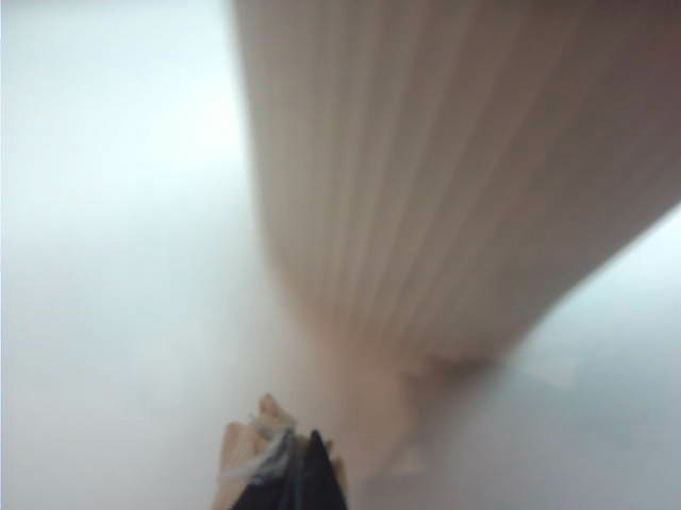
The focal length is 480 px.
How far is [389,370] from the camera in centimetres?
24.9

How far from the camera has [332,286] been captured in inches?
8.96

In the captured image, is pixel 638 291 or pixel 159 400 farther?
pixel 638 291

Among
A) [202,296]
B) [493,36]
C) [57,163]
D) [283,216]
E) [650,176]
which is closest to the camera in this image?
[493,36]

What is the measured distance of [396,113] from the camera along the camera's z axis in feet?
0.41

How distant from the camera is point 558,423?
24.7cm

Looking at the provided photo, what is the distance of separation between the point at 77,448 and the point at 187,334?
2.66 inches

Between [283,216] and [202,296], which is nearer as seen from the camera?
[283,216]

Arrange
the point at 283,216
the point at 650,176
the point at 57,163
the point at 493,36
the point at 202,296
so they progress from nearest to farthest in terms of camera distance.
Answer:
the point at 493,36
the point at 650,176
the point at 283,216
the point at 202,296
the point at 57,163

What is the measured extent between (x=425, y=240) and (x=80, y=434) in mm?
179

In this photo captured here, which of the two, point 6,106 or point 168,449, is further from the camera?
point 6,106

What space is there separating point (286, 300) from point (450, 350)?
91mm

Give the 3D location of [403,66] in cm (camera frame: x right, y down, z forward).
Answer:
(1.3, -4.5, 11.3)

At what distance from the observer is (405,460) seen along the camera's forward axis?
9.08 inches

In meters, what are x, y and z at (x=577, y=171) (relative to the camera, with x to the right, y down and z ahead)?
(0.057, -0.021, 0.122)

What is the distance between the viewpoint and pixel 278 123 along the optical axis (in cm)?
16.9

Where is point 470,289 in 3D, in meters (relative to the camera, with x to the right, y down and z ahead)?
(0.047, 0.013, 0.185)

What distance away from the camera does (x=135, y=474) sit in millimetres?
215

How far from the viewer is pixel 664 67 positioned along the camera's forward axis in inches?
3.68

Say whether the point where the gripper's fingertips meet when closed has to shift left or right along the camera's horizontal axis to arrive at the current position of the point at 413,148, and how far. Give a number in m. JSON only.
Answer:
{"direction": "right", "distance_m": 0.027}

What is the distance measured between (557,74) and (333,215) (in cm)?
9.7

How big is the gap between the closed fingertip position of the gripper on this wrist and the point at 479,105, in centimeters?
8.4

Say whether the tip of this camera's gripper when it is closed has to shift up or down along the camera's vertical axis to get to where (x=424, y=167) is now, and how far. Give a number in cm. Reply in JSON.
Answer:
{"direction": "up", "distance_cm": 6.3}

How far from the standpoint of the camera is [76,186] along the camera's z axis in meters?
0.28

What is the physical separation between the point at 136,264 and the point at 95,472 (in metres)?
0.10

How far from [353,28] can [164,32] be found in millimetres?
278

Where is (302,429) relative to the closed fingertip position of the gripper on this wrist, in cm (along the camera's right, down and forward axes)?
(-1.3, 4.5, 13.6)
